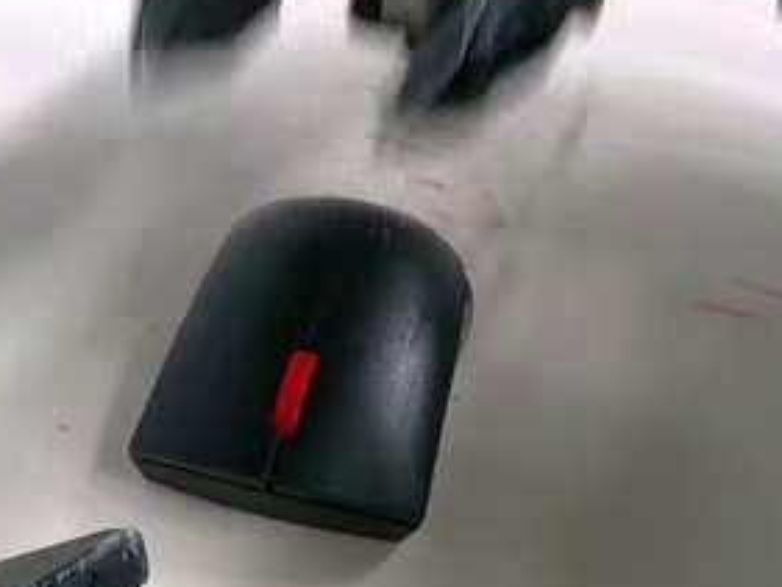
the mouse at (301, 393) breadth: 6 centimeters.
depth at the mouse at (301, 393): 21 centimeters.
